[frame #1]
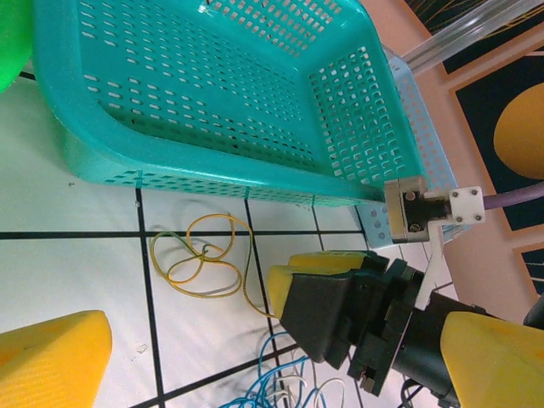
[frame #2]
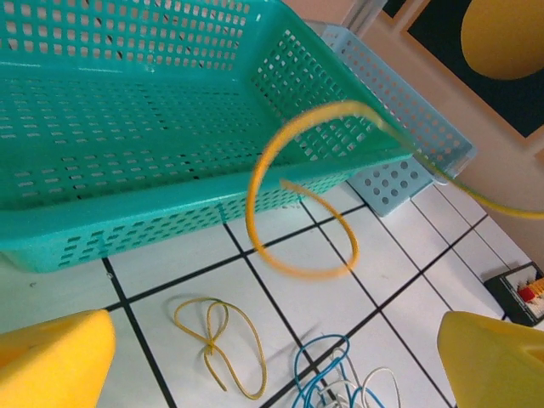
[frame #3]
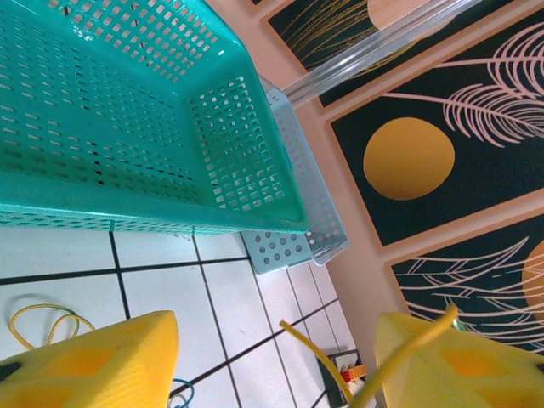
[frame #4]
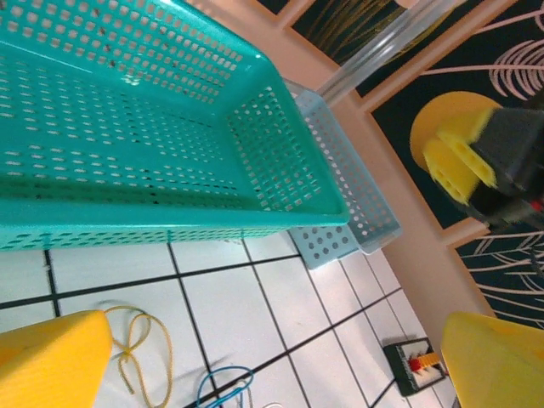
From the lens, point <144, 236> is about 9.8 in away.
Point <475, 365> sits 3.2 in from the camera.
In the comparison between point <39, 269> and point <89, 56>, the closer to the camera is point <39, 269>.
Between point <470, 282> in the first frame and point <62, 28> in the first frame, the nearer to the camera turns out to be point <62, 28> in the first frame.
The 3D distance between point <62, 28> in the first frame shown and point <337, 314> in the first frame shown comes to 7.5 in.
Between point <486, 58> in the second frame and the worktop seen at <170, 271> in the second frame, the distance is 26.0 in.
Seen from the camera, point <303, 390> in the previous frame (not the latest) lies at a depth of 16.5 in.
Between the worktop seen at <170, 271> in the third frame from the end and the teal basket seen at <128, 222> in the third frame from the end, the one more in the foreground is the teal basket.
